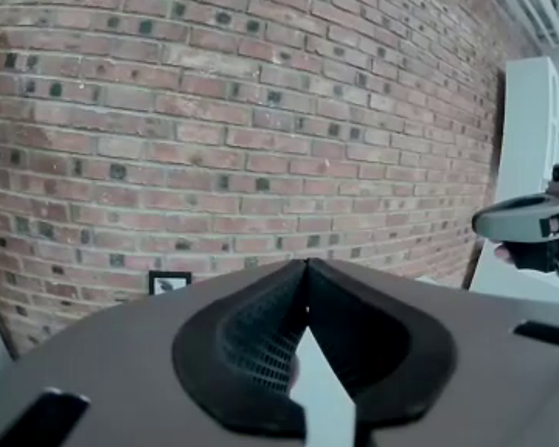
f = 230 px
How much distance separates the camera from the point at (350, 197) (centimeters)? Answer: Its depth is about 73.0 cm.
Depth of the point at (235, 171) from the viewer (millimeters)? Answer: Looks like 585 mm.
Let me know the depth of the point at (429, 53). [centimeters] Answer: 63.0 cm.
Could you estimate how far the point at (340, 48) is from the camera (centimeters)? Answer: Around 53.3 cm.
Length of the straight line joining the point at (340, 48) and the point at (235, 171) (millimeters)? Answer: Close to 472 mm.
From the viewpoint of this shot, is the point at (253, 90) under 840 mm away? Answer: yes
